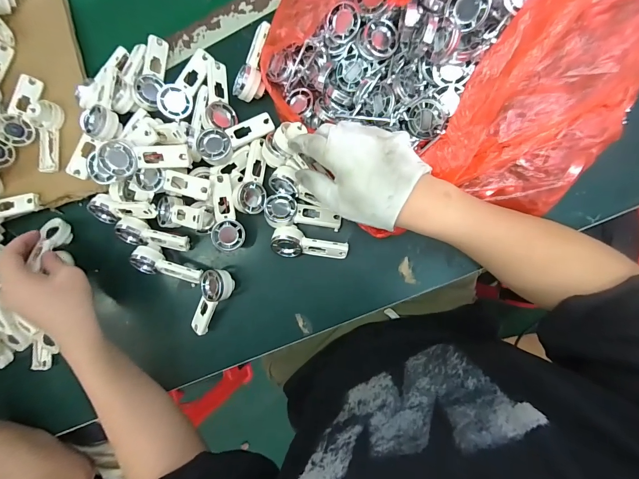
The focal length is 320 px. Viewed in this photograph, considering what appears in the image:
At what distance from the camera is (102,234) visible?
485 millimetres

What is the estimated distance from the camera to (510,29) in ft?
0.895

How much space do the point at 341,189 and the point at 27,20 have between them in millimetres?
522

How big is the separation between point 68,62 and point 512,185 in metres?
0.595

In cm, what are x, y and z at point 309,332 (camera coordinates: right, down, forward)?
(-1.3, 12.1, 41.4)

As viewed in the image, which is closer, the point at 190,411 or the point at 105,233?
the point at 105,233

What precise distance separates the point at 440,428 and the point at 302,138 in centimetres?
31.4

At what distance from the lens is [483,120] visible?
30.3 centimetres

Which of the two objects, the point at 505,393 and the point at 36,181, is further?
the point at 36,181

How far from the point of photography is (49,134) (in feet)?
1.401

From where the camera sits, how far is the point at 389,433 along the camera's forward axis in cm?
34.9

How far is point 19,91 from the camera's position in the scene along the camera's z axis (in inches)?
16.57

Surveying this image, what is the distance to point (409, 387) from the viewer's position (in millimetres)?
403

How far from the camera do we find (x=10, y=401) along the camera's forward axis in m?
0.447

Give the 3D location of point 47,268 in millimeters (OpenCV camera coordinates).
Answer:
(-331, 36, 386)

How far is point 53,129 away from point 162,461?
0.462 m

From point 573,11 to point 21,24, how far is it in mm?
657

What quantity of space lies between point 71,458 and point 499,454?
0.585 metres

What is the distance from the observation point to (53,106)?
0.423 meters

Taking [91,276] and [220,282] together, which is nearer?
[220,282]

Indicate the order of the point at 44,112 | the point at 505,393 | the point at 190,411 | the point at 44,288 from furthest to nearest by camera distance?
the point at 190,411 → the point at 44,112 → the point at 44,288 → the point at 505,393

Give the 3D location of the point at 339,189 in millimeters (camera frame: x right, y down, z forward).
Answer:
(19, -47, 301)

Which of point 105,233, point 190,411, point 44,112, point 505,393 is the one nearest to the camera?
point 505,393
